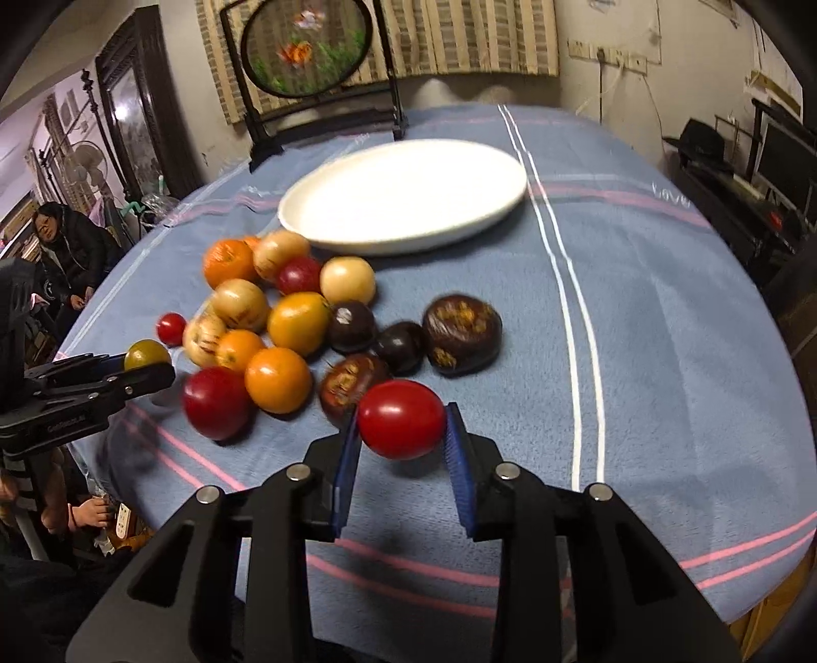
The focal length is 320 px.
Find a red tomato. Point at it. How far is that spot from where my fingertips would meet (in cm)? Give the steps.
Where the fingertips would meet: pixel (406, 420), depth ≈ 12.9 cm
Red tomato: pixel (401, 410), depth ≈ 10.4 cm
Ahead = object depth − fingertip depth = 10.4 − 12.9 = -2.5 cm
Right of the fingertips ≈ -0.2 cm
Down from the fingertips ≈ -1.1 cm
Distance = √(ahead² + right² + down²) = √((-2.5)² + (-0.2)² + (-1.1)²) = 2.7 cm
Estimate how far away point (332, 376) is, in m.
0.154
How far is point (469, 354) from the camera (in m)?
0.158
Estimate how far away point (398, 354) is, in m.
0.166
